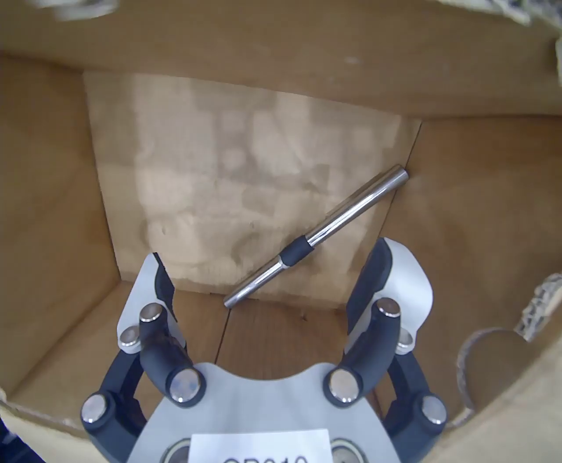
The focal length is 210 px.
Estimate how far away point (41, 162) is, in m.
0.153
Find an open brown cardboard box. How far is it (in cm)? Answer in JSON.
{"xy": [48, 209], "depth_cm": 16.6}
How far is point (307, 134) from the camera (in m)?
0.176
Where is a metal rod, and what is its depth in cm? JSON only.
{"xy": [351, 211], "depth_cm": 19.6}
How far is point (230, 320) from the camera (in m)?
0.232
